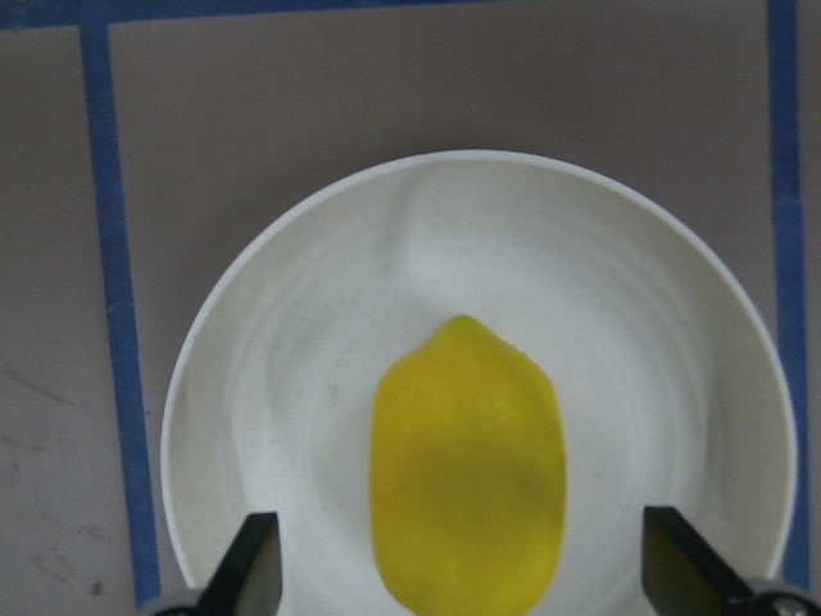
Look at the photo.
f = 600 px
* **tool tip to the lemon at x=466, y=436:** 2.6 cm
